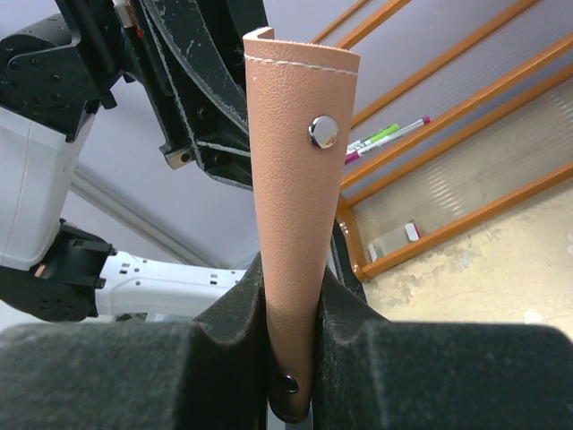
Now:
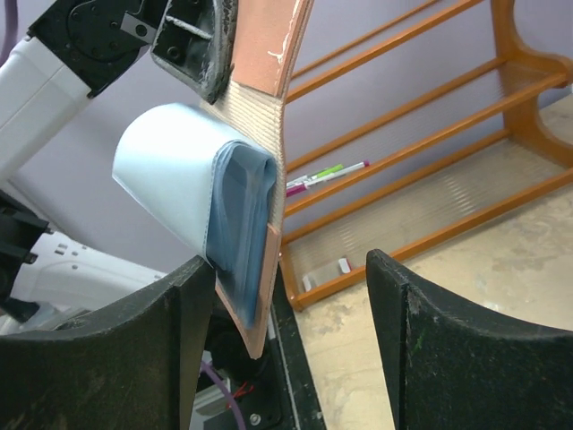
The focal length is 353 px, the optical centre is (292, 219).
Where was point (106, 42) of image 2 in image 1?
moved
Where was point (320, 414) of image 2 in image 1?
hidden
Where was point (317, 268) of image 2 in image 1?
[384, 233]
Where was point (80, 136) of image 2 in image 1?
[136, 131]
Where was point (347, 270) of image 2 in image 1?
[415, 238]
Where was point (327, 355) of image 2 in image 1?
hidden
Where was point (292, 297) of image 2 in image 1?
[356, 269]
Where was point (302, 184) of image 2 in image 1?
[354, 152]
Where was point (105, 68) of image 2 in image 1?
moved
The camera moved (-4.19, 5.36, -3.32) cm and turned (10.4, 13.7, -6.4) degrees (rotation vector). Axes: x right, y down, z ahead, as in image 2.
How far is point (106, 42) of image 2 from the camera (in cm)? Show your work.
Match in image 1: it moved, so can't triangulate
Depth ~ 25.3 cm
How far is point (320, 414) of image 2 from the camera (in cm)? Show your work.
Match in image 1: hidden, so can't triangulate
Depth ~ 43.4 cm
